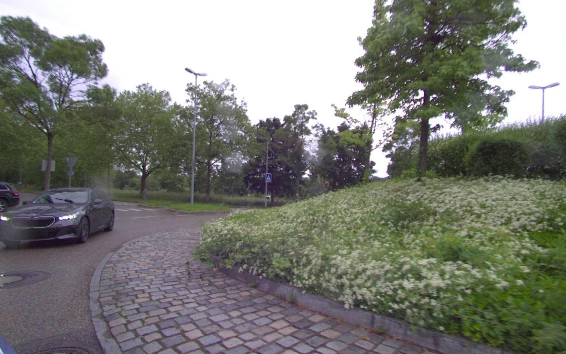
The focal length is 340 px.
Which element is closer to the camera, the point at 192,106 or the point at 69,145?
the point at 192,106

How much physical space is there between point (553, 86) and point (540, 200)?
28.0 meters

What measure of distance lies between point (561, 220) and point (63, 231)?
34.1 ft

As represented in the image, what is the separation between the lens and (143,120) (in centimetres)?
3764

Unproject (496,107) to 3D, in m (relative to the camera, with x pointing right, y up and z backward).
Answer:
(4.62, 1.48, -7.69)

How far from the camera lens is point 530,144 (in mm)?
7957

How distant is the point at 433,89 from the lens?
7097mm

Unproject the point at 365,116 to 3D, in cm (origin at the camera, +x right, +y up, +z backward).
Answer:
(314, 227, -1336)

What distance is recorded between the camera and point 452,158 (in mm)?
11778

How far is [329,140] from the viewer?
32852mm

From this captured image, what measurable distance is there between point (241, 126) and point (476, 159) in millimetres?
29691

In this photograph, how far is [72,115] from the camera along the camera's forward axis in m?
16.2

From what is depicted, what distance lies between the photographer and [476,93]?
6830mm

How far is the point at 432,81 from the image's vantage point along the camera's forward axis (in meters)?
6.49

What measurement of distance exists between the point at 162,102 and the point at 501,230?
1593 inches

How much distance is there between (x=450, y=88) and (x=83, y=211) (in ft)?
31.2

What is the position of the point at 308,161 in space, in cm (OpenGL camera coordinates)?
(212, 132, -2899)

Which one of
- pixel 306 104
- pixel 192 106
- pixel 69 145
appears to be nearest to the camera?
pixel 306 104

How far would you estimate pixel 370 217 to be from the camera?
229 inches

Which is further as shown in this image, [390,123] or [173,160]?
[173,160]

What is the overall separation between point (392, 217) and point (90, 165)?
2237 inches

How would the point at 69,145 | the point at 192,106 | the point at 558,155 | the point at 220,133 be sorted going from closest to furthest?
the point at 558,155, the point at 192,106, the point at 220,133, the point at 69,145

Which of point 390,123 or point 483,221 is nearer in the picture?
point 483,221
